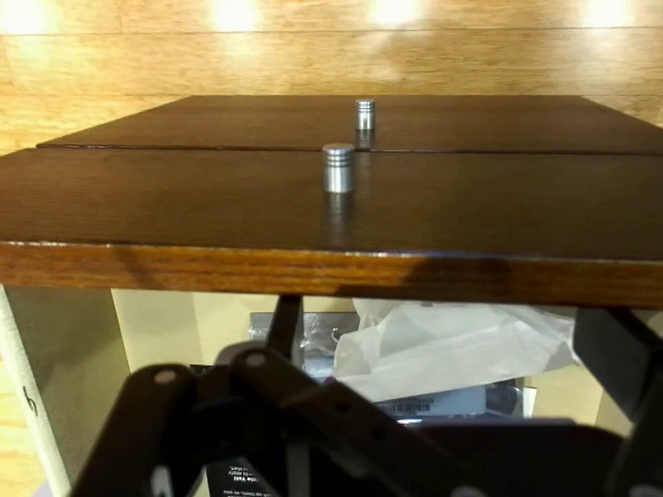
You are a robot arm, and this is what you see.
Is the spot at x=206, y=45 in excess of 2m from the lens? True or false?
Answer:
False
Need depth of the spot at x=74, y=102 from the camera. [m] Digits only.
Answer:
1.276
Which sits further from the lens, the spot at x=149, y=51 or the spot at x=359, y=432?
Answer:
spot at x=149, y=51
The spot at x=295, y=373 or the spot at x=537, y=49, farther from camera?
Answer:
spot at x=537, y=49
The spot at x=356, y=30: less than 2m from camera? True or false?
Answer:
True
